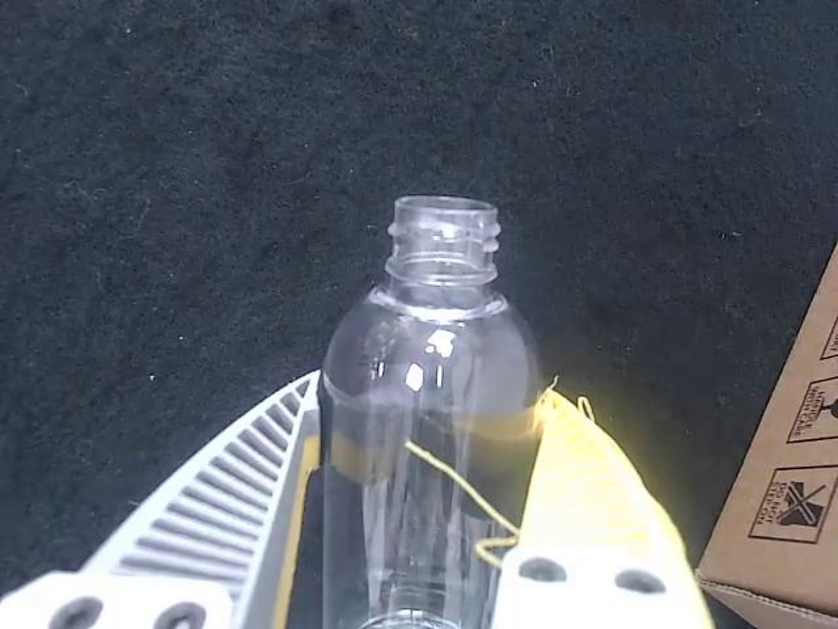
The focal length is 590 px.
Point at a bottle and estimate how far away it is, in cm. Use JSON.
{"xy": [432, 363], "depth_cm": 10.9}
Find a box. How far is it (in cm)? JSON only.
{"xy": [769, 564], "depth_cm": 15.1}
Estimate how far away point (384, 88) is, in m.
0.20
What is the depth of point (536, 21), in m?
0.22
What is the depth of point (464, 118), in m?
0.20
